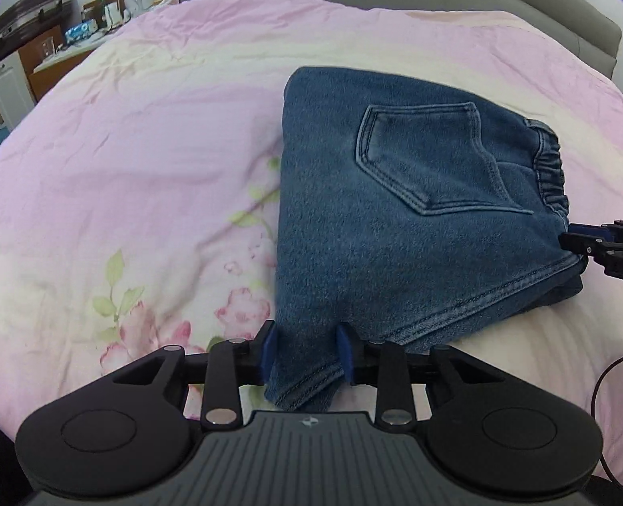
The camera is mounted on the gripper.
> Please tell me the depth of the surface at (186, 212) as seen from the camera.
7.7 inches
> Please tell me the depth of the surface at (180, 107) as seen from the camera.
10.8 inches
> Please tell me the depth of the surface at (100, 211) as seen from the camera.
7.4 inches
> Please tell me the depth of the surface at (480, 48) as seen from the camera.
21.0 inches
> Please tell me the depth of the surface at (541, 107) as seen from the camera.
16.6 inches
